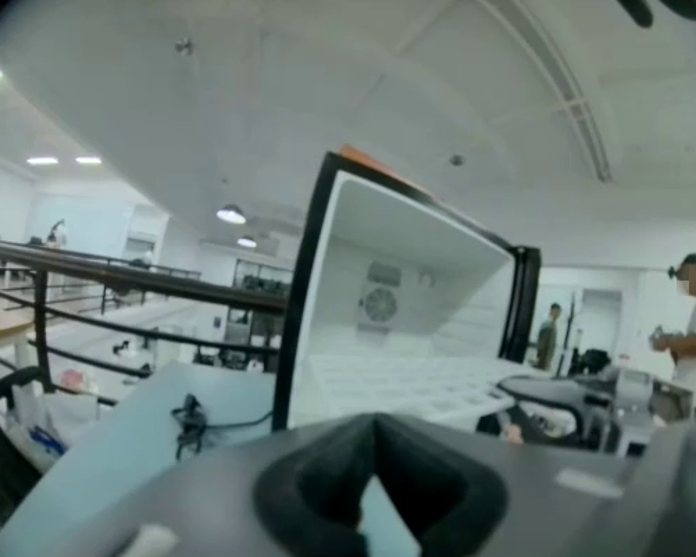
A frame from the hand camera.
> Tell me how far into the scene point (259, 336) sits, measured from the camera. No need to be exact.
Depth: 3.82 metres.
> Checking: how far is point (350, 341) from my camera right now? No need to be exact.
0.47 metres, roughly.
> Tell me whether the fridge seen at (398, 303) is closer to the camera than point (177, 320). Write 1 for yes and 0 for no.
1
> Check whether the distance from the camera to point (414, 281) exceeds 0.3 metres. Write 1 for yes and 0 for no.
1
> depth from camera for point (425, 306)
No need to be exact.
Roughly 0.53 metres from the viewpoint.
